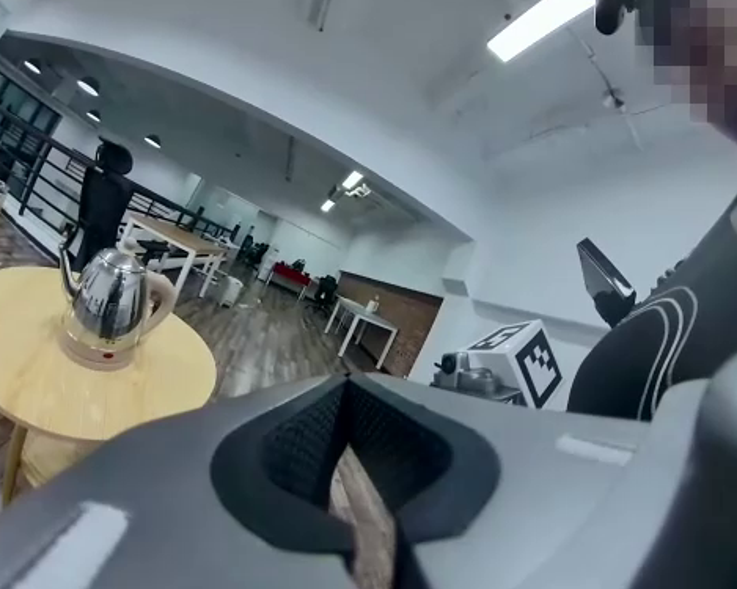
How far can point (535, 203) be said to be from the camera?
2.279 m

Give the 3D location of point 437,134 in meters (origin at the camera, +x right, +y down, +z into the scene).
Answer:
(0.837, -1.831, 2.335)

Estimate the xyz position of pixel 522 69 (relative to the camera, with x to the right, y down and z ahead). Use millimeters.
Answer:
(1521, -2041, 1439)

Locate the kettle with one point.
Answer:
[110, 302]

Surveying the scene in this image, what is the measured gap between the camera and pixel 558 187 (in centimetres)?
204.9

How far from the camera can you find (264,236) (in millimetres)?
5173

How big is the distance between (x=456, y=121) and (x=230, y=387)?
3.599 m

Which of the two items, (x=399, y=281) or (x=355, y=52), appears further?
(x=399, y=281)

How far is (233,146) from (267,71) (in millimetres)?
3621

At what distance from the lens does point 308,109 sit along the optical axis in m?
1.805

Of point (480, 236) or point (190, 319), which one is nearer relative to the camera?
point (190, 319)

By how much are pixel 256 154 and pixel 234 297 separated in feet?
11.749

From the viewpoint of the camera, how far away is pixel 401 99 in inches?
82.64

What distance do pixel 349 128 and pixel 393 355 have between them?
3.112 metres

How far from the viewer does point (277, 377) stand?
2.094m

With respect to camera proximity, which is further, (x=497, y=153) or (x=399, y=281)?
(x=399, y=281)

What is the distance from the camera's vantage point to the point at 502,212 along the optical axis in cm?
265.2

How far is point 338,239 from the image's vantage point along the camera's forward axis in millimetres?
5595
